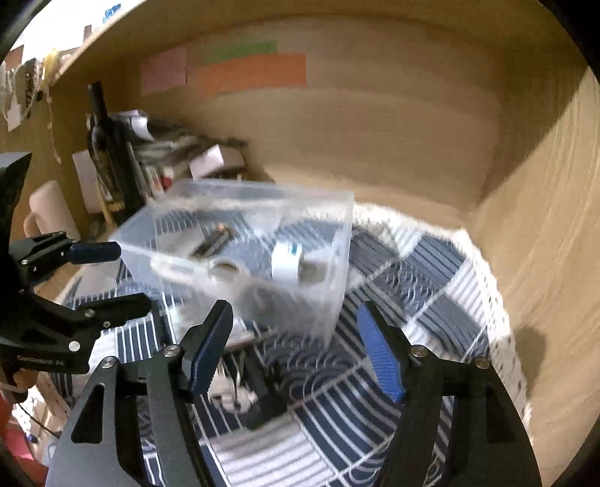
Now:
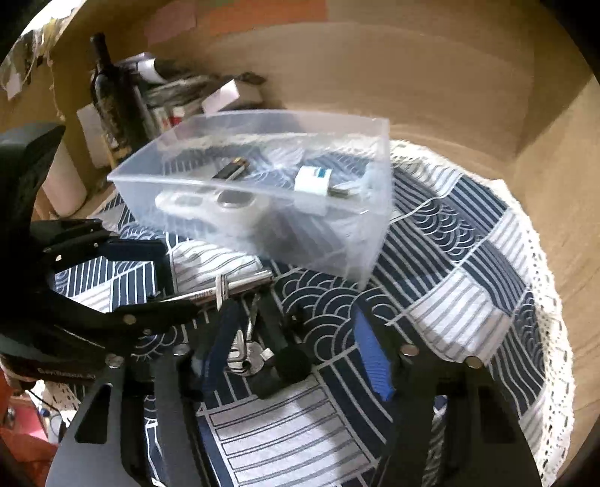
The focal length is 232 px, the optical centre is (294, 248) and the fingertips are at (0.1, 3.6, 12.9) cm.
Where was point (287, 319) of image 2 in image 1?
[268, 373]
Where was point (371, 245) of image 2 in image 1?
[334, 308]
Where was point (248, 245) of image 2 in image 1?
[234, 309]
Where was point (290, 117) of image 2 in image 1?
[269, 189]
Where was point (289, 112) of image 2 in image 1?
[269, 184]
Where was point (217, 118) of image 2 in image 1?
[204, 185]
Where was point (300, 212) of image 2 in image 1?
[277, 282]
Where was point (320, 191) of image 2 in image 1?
[293, 265]
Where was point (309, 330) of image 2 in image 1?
[285, 380]
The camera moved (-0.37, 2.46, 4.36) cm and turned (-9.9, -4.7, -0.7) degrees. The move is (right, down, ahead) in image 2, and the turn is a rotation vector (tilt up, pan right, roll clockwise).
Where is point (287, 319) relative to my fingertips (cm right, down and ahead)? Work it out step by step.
Match in image 1: (268, 373)
Lens distortion: too large to triangulate
Depth by eye ≈ 13.8 cm
Right of the camera ≈ -0.4 cm
Down from the camera ≈ 4.4 cm
Offset = (right, down, depth) - fingertips = (-0.4, 4.4, 13.8) - (0.1, 3.6, 12.9) = (-0.5, 0.8, 0.9) cm
Between the fingers? maybe
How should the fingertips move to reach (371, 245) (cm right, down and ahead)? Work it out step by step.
Match in image 1: (334, 308)
Lens distortion: too large to triangulate
Depth by eye ≈ 13.0 cm
Right of the camera ≈ 4.5 cm
Down from the camera ≈ -0.1 cm
Offset = (right, down, depth) - fingertips = (4.5, -0.1, 13.0) - (0.1, 3.6, 12.9) = (4.4, -3.7, 0.1) cm
Between the fingers? no
